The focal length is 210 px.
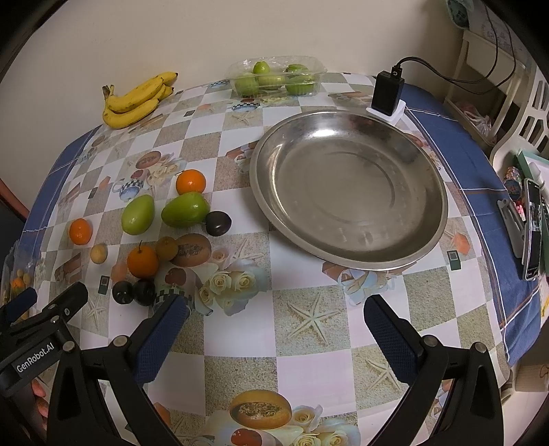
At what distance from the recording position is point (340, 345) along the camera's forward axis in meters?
0.160

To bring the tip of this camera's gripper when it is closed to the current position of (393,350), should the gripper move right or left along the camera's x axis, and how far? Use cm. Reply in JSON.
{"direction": "right", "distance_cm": 5.0}

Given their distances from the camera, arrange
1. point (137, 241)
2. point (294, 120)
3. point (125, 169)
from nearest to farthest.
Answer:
point (137, 241) → point (294, 120) → point (125, 169)

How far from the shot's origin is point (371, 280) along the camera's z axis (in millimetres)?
184

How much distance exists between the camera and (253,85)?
0.318m

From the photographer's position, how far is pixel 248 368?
0.157m

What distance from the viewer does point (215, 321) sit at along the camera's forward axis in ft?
0.586

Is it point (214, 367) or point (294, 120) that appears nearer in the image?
point (214, 367)

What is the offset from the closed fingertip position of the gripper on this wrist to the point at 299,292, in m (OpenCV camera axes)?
(0.023, 0.015, 0.057)

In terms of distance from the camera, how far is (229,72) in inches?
12.84

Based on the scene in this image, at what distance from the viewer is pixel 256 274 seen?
7.73 inches

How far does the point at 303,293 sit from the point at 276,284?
0.027m

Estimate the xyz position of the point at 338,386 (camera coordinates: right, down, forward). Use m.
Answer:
(0.056, 0.130, 0.143)

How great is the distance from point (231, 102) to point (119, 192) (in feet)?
0.862

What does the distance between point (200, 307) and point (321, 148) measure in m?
0.242

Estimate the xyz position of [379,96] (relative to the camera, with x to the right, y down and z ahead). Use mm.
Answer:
(162, -214, 239)

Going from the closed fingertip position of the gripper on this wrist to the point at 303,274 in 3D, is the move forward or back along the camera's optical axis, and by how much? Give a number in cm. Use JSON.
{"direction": "forward", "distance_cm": 6.4}

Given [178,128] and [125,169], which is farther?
[178,128]

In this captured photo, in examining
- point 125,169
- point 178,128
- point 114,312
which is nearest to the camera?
point 114,312

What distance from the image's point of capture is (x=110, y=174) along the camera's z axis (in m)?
0.291

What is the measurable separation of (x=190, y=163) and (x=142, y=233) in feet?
0.394

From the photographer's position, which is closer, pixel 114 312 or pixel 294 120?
pixel 114 312

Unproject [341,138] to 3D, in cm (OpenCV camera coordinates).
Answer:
(9.7, -14.1, 26.9)

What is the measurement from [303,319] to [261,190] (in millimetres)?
128

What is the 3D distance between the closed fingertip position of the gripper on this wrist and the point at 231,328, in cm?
7.6

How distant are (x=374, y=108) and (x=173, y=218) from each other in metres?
0.332

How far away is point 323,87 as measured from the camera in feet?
1.166
